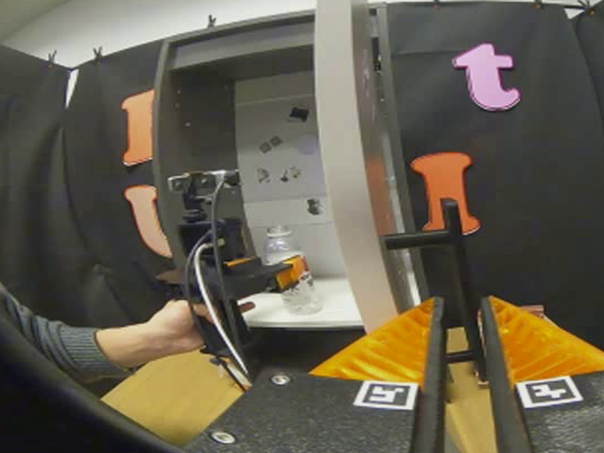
[request] Camera-to-spot at pixel column 572, row 235 range?
[reply] 0.941 m
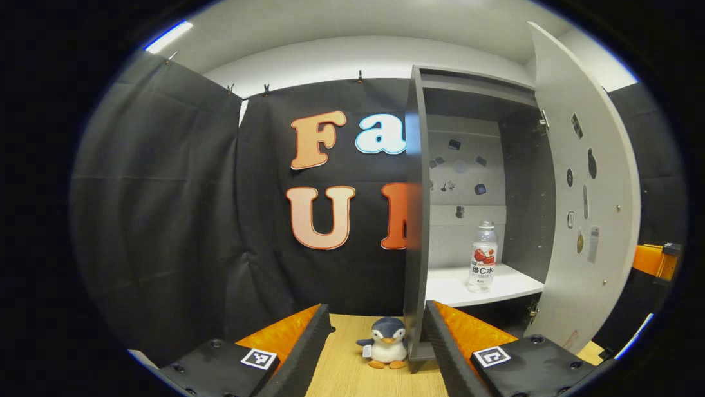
[request] Camera-to-spot at pixel column 542, row 138 range?
[reply] 0.349 m
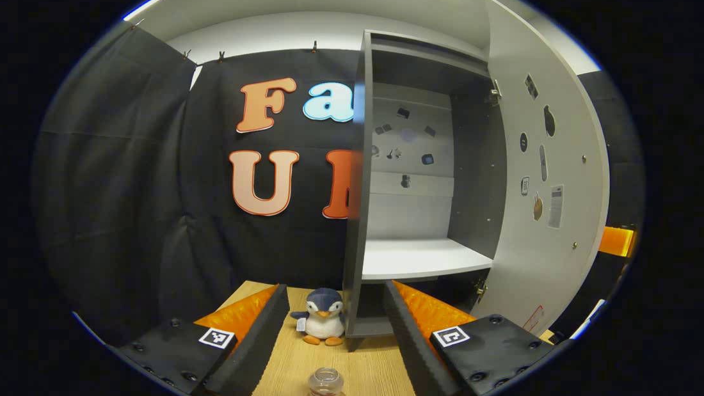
[request] Camera-to-spot at pixel column 244, row 160 range?
[reply] 0.748 m
